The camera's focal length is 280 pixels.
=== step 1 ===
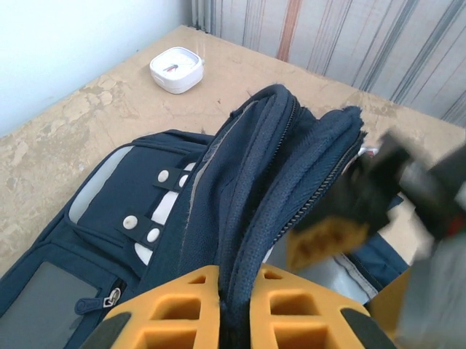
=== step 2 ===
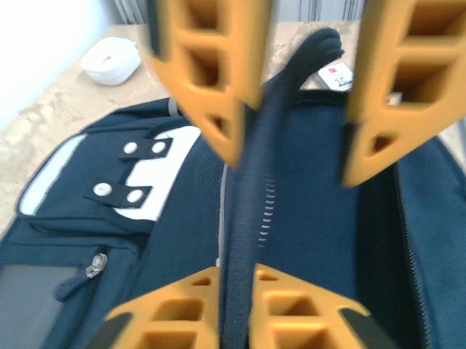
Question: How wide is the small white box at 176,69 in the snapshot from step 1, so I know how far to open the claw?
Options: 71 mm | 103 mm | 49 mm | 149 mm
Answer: 103 mm

